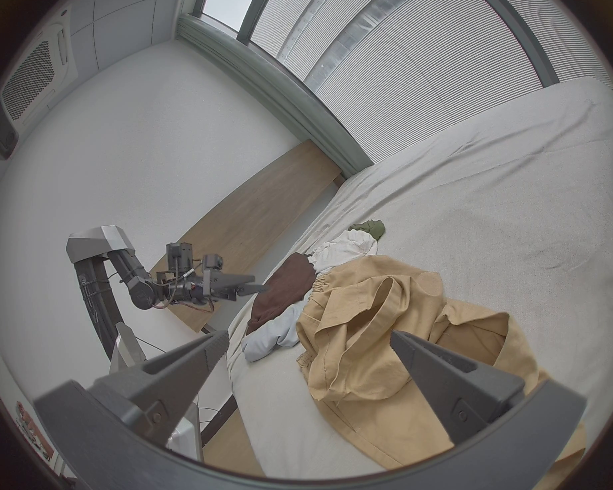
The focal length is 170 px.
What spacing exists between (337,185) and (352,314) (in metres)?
1.333

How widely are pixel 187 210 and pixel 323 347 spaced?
38.95 inches

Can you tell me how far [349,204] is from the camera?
82.4 cm

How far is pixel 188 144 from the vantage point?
34.75 inches

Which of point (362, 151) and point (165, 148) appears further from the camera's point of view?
point (362, 151)

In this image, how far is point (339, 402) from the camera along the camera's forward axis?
0.634 feet

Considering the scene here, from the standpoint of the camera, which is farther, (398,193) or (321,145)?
(321,145)

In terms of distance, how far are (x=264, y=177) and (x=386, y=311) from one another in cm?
107.3

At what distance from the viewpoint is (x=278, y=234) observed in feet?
3.353

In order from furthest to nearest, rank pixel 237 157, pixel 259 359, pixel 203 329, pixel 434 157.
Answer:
pixel 237 157, pixel 203 329, pixel 434 157, pixel 259 359

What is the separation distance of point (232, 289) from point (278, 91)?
1.418 meters

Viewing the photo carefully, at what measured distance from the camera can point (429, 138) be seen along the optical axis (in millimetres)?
732

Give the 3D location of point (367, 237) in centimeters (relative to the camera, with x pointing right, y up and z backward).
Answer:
(16.0, 1.9, -44.1)

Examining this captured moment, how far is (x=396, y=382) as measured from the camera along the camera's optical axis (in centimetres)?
14.6

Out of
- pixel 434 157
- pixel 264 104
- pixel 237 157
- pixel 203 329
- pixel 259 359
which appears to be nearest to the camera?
pixel 259 359

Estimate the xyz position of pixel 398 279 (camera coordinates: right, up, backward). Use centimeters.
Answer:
(12.4, -4.6, -21.4)

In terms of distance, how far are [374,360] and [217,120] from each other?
1.501m

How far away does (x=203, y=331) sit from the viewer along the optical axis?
0.766 m

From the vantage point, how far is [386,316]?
0.574ft

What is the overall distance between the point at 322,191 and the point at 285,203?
31.9cm

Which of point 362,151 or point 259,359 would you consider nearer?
point 259,359

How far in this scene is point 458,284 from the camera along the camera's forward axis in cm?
20.2

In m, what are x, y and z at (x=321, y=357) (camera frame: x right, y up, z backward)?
(0.021, -0.155, -0.211)
